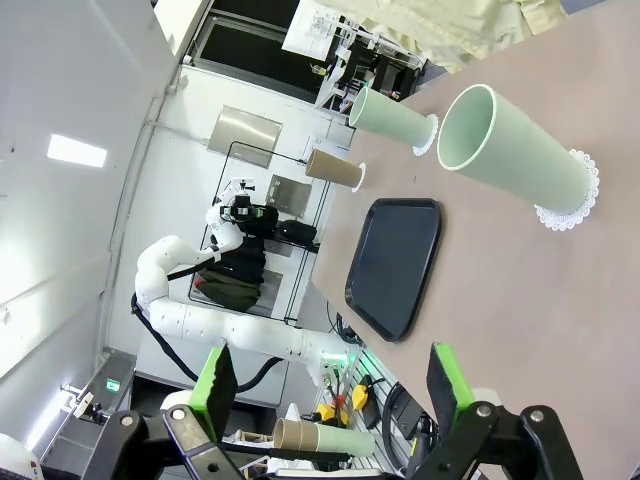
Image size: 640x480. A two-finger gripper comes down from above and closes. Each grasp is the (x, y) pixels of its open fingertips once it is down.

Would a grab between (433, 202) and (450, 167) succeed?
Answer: No

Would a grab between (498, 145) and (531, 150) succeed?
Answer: Yes

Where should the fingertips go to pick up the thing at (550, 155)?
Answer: [[479, 190], [524, 102]]

